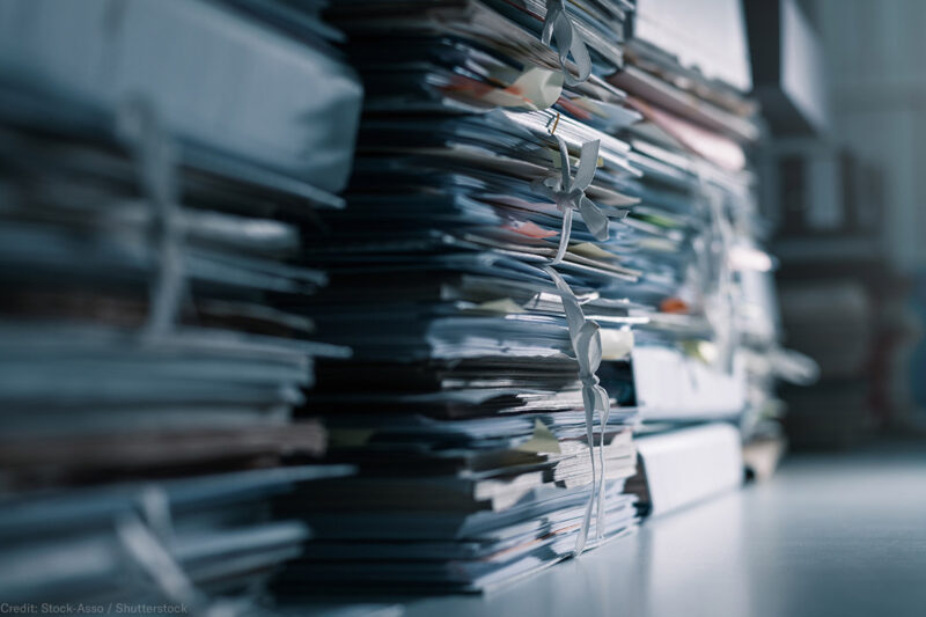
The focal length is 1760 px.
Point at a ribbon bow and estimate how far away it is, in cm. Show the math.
Pixel: (590, 394)
Edge pixels: (556, 271), (600, 537)
Span in the image = sqrt((600 - 556)^2 + (537 - 271)^2) = 270 px
Physical span ≈ 21.0 cm
Distance = focal length * physical span / span in the image = 1760 * 21.0 / 270 = 136.9 cm
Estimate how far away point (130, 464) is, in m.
0.992
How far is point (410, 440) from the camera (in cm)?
123.8
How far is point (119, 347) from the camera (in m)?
0.982
